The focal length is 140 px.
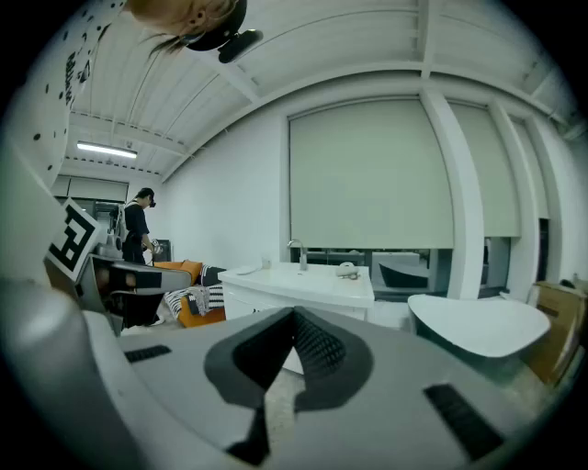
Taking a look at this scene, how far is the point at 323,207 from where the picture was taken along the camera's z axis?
1285 millimetres

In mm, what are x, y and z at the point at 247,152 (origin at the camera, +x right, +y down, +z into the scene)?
(-588, -1023, 1498)

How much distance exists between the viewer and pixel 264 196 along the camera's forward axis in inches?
54.17

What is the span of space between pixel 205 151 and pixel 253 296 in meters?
2.580

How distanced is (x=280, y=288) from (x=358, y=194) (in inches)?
40.04

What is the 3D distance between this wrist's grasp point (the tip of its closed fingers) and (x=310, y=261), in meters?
1.886

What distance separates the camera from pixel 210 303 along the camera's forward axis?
111.0 centimetres

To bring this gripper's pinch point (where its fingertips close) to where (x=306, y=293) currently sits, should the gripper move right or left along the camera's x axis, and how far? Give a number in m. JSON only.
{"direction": "right", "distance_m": 0.060}

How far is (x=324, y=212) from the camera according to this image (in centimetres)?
128.3

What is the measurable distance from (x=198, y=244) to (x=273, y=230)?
1475mm

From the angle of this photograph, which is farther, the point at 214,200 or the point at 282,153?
the point at 214,200

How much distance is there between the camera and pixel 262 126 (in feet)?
4.635

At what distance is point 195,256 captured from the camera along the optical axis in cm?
200.7

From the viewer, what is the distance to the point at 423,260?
2.605 metres

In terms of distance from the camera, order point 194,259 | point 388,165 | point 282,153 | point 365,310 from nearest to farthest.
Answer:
point 365,310 < point 388,165 < point 282,153 < point 194,259

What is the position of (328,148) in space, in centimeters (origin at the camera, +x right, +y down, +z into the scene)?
(33.5, -89.6, 125.0)

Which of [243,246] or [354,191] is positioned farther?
[243,246]

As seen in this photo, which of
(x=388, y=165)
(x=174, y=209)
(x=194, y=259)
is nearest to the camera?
(x=388, y=165)

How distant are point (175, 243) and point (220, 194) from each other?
1.900 meters

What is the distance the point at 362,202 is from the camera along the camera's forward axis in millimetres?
1132

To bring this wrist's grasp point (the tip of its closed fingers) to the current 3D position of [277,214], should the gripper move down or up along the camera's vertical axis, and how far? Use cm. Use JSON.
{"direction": "up", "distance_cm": 26.1}

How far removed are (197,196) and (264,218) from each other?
4.980ft

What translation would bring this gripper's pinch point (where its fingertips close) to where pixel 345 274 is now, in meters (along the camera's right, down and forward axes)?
(0.352, 0.214, 0.790)

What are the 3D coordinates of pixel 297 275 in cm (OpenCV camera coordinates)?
(1.4, 31.4, 106.2)

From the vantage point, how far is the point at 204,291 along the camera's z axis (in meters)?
1.110

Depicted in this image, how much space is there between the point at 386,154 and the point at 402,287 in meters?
1.506

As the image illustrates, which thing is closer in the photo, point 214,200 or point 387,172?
point 387,172
